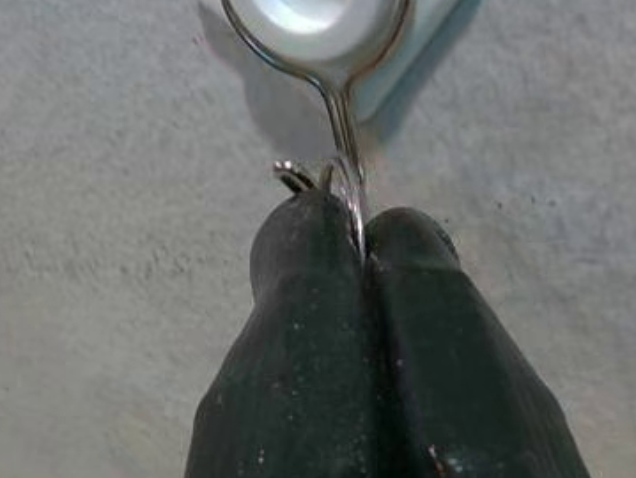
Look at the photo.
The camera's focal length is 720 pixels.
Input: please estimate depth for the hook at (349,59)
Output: 10.8 cm
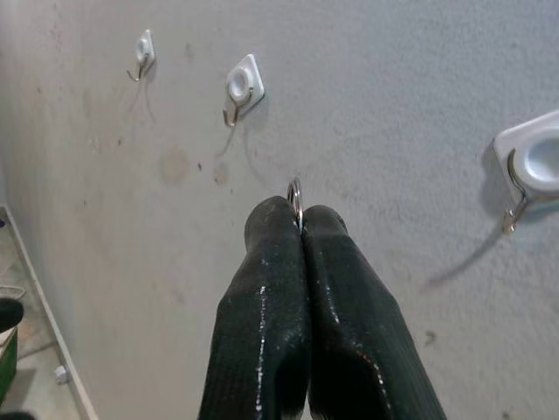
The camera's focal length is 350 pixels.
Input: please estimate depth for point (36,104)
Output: 100.0 cm
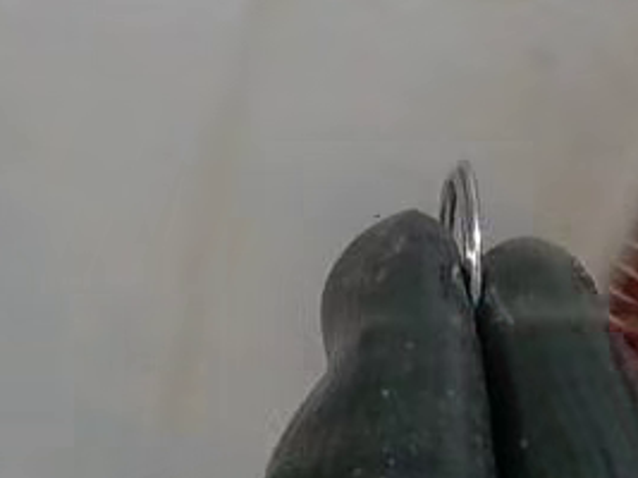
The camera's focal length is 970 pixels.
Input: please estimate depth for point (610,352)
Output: 7.3 cm
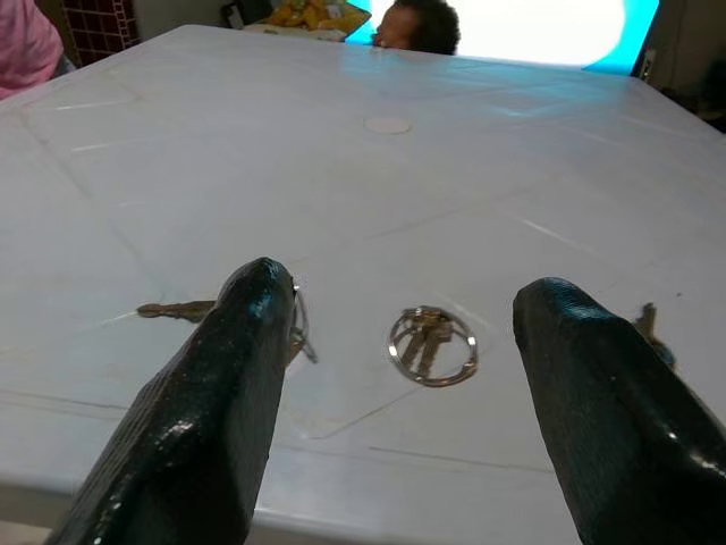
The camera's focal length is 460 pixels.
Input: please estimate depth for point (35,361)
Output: 20.8 cm
